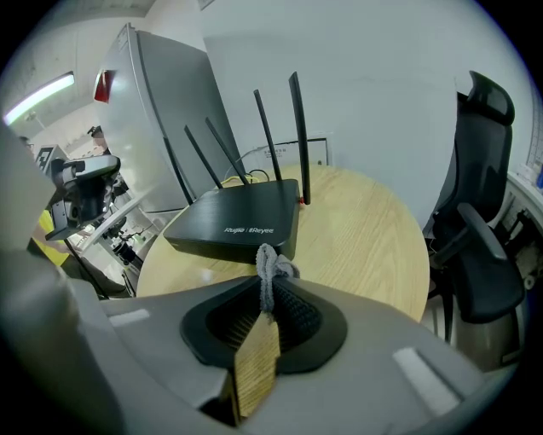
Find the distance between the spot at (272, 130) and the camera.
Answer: around 43.9 cm
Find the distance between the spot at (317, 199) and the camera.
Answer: around 25.1 cm
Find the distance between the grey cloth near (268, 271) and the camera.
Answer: around 10.6 cm
